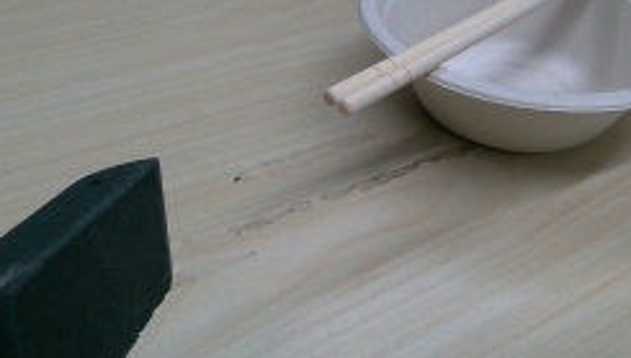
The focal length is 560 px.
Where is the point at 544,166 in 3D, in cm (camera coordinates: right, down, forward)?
(8.8, -0.5, 20.5)

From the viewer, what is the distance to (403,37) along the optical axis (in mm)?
235

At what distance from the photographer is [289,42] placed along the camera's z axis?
282mm

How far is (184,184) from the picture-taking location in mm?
211

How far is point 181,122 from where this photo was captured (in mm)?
239

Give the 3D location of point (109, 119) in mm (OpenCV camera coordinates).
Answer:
(-85, -25, 243)

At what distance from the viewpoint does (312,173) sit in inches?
8.29

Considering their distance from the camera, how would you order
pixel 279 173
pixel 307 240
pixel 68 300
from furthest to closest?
pixel 279 173, pixel 307 240, pixel 68 300

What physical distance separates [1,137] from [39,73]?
4.8 centimetres

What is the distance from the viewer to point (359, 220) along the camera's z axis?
0.632ft

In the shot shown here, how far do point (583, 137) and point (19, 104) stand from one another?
0.764ft

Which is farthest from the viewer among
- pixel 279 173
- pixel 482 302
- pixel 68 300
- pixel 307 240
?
pixel 279 173

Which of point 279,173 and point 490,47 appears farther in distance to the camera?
point 490,47

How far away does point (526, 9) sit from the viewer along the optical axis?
19.5 centimetres

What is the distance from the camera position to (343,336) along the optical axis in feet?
0.53

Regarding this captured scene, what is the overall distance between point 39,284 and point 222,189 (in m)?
0.14

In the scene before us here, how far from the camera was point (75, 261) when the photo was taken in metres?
0.07

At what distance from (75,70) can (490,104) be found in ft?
0.65

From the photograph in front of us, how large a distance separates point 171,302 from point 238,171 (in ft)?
0.19

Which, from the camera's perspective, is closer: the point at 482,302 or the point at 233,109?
the point at 482,302

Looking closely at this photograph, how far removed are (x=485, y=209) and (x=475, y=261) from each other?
23 mm

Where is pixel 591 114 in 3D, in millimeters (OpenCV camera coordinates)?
(83, -19, 159)

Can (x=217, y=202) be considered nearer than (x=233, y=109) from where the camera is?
Yes
